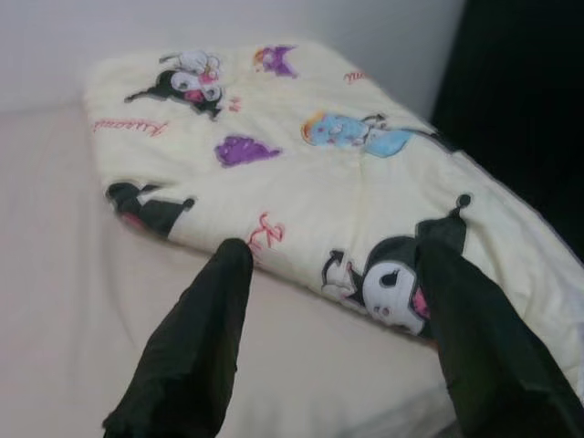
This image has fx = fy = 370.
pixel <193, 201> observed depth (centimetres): 52.0
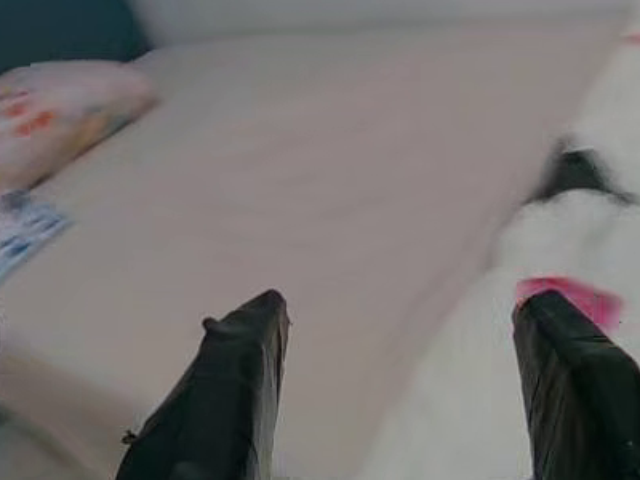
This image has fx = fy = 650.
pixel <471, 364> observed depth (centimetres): 47.5
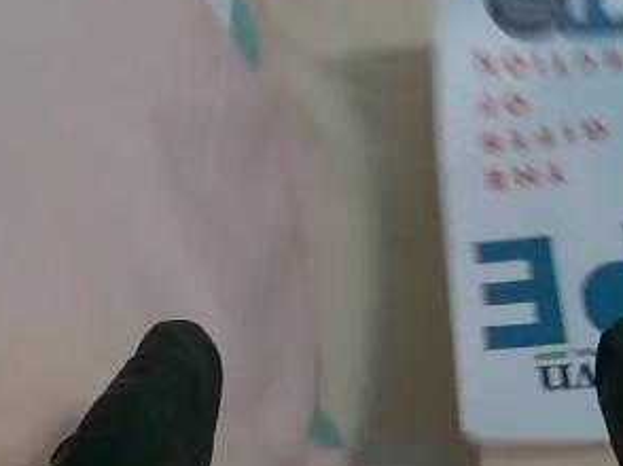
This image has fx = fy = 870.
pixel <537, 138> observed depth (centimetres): 28.8
